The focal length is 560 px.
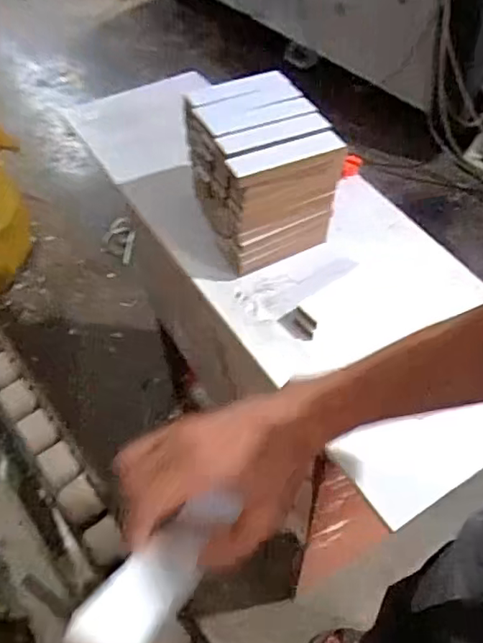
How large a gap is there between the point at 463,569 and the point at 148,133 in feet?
3.146

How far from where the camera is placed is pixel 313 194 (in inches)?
29.45

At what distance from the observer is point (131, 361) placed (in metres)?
1.776

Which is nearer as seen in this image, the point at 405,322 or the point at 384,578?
the point at 405,322

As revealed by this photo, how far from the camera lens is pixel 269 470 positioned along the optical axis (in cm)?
36.5

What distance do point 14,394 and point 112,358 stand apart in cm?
127.5

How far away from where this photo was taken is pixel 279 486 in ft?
1.211

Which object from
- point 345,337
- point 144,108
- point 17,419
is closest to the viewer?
point 17,419

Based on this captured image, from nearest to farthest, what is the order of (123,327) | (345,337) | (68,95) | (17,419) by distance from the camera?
(17,419) < (345,337) < (123,327) < (68,95)

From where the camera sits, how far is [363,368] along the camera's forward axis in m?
0.409

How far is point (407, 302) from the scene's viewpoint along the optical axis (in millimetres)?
781

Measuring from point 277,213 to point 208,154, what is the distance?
4.60 inches

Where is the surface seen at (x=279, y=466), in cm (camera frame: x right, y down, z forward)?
(2.6, 9.7, 36.9)

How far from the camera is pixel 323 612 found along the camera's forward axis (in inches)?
46.11

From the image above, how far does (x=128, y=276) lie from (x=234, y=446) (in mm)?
1492

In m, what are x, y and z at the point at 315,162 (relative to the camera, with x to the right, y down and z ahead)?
(0.093, -0.198, 0.694)

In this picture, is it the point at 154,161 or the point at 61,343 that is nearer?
the point at 154,161

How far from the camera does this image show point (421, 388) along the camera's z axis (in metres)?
0.411

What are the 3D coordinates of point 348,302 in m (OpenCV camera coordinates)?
(0.145, -0.025, 0.743)

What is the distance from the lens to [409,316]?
0.769 meters

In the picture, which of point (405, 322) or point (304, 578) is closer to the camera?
point (405, 322)

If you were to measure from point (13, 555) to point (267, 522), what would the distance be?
0.380m

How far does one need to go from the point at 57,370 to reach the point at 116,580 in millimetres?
1530
